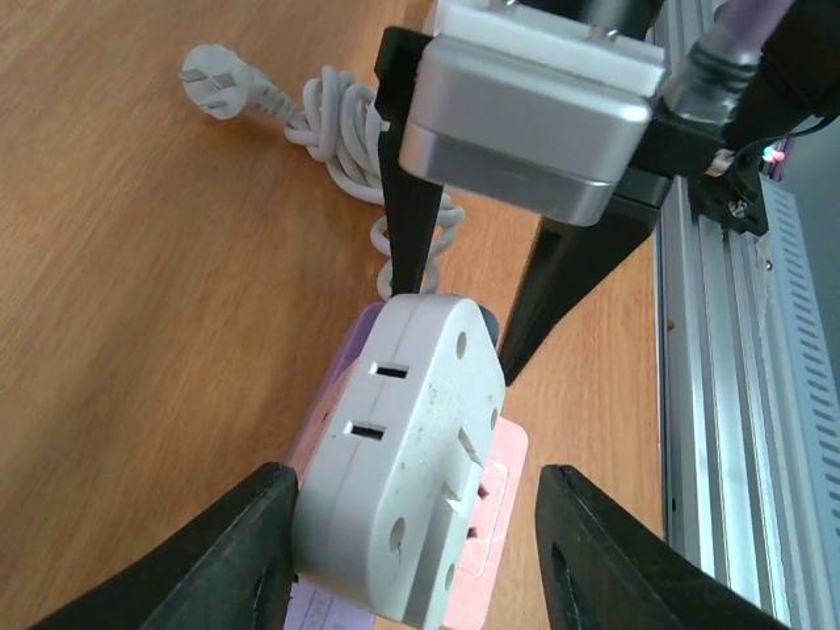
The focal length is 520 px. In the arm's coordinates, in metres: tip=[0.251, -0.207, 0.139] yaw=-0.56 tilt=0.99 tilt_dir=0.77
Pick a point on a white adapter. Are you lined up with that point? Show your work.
White adapter: at (402, 460)
Where the gripper would land, going straight down: (419, 493)
Gap right in the image ≈ -0.005 m
Gap up in the image ≈ 0.005 m
Image right, in the arm's axes = (cos(yaw), sin(yaw)) = (cos(-0.56), sin(-0.56)) = (0.847, -0.531)
Image up, in the arm's axes = (-sin(yaw), cos(yaw)) = (0.531, 0.847)
Move = gap right * image right + gap up * image up = -0.005 * (0.847, -0.531) + 0.005 * (0.531, 0.847) = (-0.002, 0.007) m
New position = tip + move = (0.251, -0.207) + (-0.002, 0.007) = (0.249, -0.200) m
Length of the move = sqrt((-0.002)^2 + 0.007^2) = 0.007 m
Lined up (within 0.02 m)? 0.007 < 0.02, so yes
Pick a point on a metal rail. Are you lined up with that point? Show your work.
Metal rail: at (715, 433)
Where the gripper would land, going straight down: (419, 493)
Gap right in the image ≈ 0.241 m
Gap up in the image ≈ 0.071 m
Image right, in the arm's axes = (cos(yaw), sin(yaw)) = (cos(-0.56), sin(-0.56)) = (0.847, -0.531)
Image up, in the arm's axes = (-sin(yaw), cos(yaw)) = (0.531, 0.847)
Move = gap right * image right + gap up * image up = 0.241 * (0.847, -0.531) + 0.071 * (0.531, 0.847) = (0.242, -0.068) m
New position = tip + move = (0.251, -0.207) + (0.242, -0.068) = (0.493, -0.275) m
Length of the move = sqrt(0.242^2 + (-0.068)^2) = 0.251 m
Lined up (within 0.02 m)? 0.251 >= 0.02, so no
